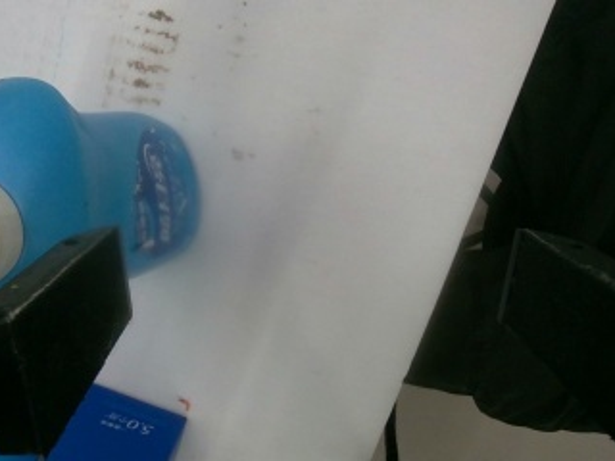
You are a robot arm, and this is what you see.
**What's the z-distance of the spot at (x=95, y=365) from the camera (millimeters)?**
81 mm.

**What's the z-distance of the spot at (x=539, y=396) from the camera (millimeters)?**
404 mm.

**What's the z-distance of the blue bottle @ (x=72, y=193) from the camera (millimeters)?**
126 mm.

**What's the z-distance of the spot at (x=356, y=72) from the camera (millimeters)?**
273 mm.

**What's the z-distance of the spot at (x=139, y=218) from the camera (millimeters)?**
184 mm.

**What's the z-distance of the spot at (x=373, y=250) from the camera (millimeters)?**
290 mm.

